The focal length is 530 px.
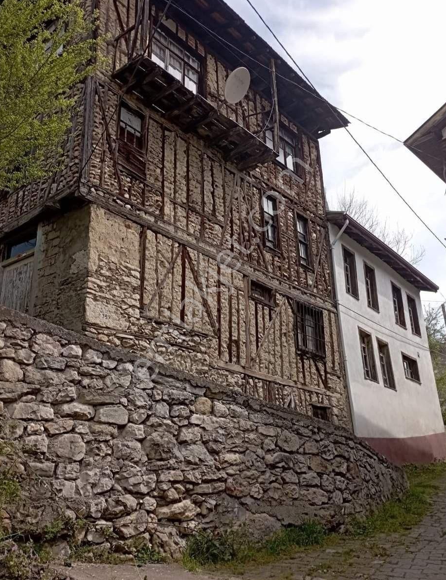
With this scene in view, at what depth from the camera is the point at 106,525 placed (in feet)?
16.8

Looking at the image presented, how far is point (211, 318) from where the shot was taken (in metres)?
10.7

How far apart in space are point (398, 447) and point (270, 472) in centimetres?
913

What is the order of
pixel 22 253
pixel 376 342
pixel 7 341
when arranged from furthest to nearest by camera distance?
pixel 376 342 → pixel 22 253 → pixel 7 341

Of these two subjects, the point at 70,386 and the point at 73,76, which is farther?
the point at 73,76

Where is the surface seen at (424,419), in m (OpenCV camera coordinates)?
(6.58, 4.21, 17.38)

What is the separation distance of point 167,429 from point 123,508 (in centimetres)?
99

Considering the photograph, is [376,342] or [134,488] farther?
[376,342]

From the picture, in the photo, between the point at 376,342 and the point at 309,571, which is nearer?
the point at 309,571

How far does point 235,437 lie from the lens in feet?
22.5

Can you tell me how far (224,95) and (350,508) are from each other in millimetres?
9562

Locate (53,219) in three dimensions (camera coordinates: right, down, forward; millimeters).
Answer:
(-3020, -1258, 9497)

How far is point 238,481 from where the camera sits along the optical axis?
666 cm

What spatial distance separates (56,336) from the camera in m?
5.28

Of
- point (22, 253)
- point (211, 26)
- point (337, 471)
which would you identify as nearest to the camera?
point (337, 471)

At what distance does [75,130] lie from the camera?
377 inches

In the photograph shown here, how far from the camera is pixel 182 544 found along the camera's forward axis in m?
5.72

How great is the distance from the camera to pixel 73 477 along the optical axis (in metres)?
5.01

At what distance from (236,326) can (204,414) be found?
4.79 m

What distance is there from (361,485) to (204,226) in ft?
19.0

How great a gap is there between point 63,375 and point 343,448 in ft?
16.6

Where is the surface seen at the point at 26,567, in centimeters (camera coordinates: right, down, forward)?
(-126, 177, 348)

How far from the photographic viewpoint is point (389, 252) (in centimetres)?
1713
